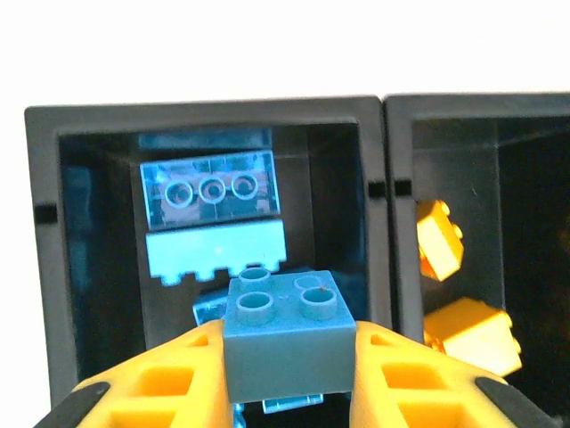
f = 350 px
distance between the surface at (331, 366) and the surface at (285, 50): 174 mm.
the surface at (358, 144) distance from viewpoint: 129 mm.
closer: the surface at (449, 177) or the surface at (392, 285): The surface at (392, 285).
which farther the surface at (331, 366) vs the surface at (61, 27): The surface at (61, 27).
